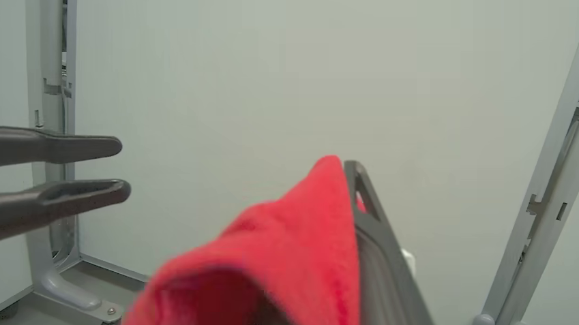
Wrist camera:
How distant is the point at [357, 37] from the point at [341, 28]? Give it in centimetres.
3.3 cm
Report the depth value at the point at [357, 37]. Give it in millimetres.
581 mm
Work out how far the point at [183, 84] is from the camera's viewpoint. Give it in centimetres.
70.7 cm
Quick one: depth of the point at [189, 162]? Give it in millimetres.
751 mm
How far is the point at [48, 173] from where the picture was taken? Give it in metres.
0.756 m
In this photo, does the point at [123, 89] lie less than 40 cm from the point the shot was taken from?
no
